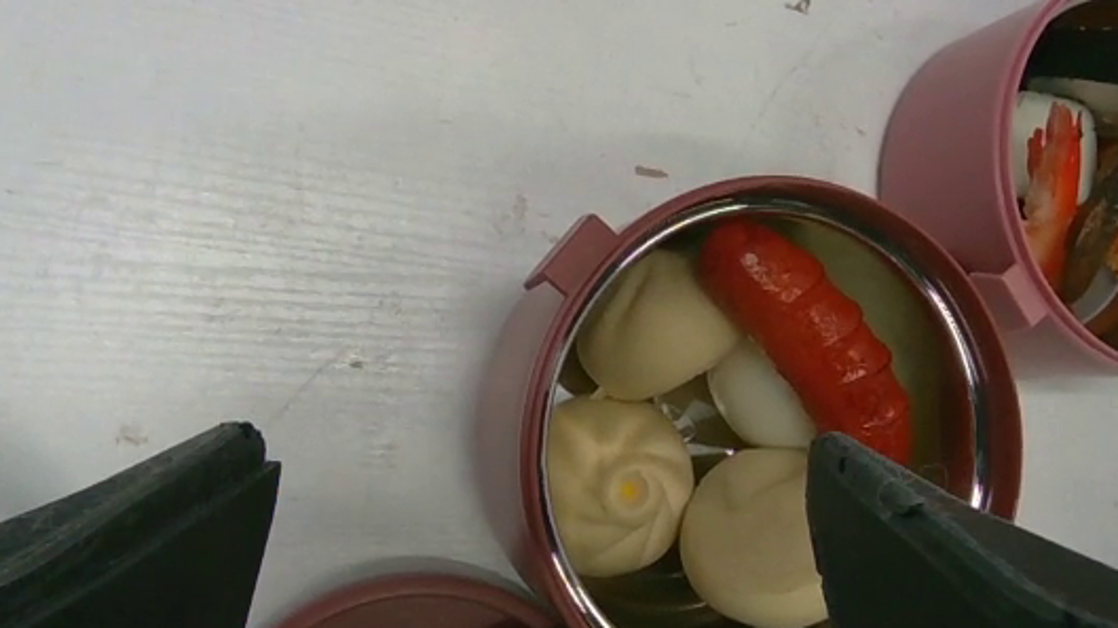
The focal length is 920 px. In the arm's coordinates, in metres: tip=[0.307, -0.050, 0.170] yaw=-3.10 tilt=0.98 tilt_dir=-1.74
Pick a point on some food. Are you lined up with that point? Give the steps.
Food: at (618, 455)
Spot straight below the gripper: (410, 420)
Offset right in the picture ≈ 0.059 m
Offset up in the picture ≈ -0.009 m
Picture right, in the arm's axes = (cos(yaw), sin(yaw)) = (cos(-3.10), sin(-3.10)) = (-0.999, -0.042)
Picture up, in the arm's axes = (-sin(yaw), cos(yaw)) = (0.042, -0.999)
Move = offset right × picture right + offset up × picture up = 0.059 × (-0.999, -0.042) + (-0.009) × (0.042, -0.999) = (-0.059, 0.007) m
Goal = tip + move = (0.307, -0.050) + (-0.059, 0.007) = (0.248, -0.043) m
Distance to move = √((-0.059)² + 0.007²) = 0.059 m
Lined up (within 0.02 m)? 0.059 ≥ 0.02, so no
